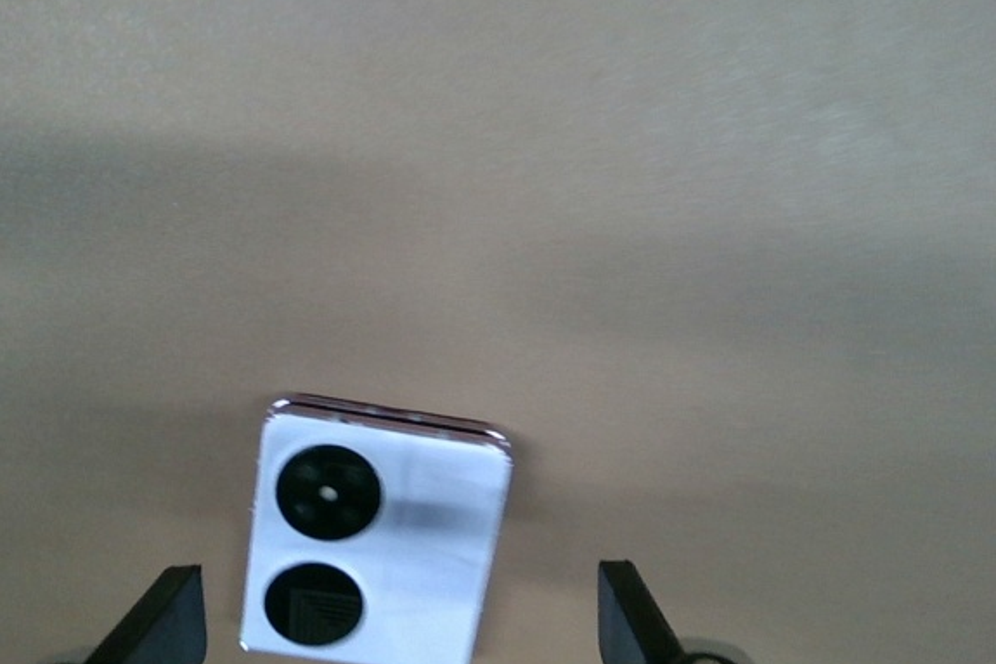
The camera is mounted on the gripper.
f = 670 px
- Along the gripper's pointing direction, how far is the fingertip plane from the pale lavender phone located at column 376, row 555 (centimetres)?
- 3.8 centimetres
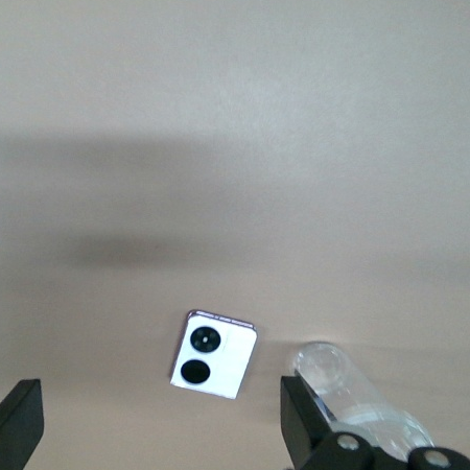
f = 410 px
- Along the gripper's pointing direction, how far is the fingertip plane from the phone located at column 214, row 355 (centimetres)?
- 25.7 centimetres
